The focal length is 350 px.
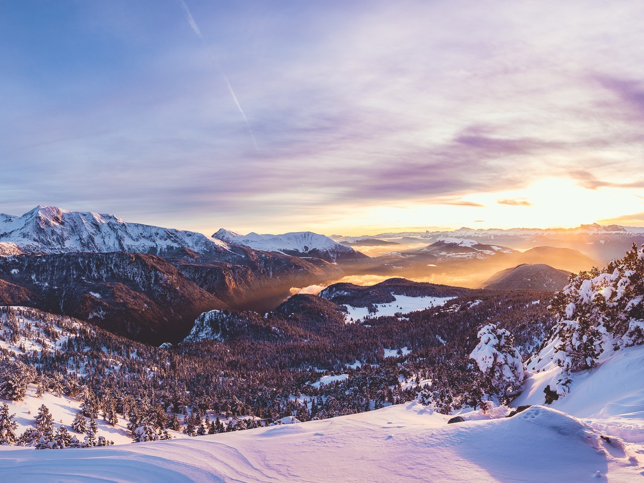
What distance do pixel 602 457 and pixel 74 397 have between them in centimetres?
8237

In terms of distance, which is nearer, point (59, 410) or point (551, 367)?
point (551, 367)

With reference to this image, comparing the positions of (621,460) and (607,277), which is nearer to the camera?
(621,460)

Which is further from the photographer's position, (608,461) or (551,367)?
(551,367)

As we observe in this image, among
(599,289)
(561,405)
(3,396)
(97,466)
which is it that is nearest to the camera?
(97,466)

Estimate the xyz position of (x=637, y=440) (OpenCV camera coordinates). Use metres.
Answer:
(12.79, 8.13, 15.19)

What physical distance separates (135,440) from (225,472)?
4932 cm

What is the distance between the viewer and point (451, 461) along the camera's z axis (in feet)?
41.9

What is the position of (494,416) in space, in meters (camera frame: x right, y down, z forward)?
(11.22, 11.57, 23.79)

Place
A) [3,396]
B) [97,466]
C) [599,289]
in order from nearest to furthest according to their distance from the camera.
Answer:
1. [97,466]
2. [599,289]
3. [3,396]

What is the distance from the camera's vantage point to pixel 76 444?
34514mm

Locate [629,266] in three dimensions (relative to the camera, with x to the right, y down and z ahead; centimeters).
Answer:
(2796, 231, 3404)

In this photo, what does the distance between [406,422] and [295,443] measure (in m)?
7.72

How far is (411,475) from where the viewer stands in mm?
11758

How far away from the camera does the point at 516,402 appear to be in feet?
121

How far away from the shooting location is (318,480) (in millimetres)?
11603

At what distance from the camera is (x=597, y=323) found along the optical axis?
3571cm

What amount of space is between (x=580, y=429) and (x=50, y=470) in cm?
1865

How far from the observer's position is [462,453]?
13266 millimetres

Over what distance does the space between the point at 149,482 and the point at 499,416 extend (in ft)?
74.9

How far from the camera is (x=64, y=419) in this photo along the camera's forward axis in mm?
47873

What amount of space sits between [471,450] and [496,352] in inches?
1044

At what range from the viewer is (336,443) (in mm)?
15397
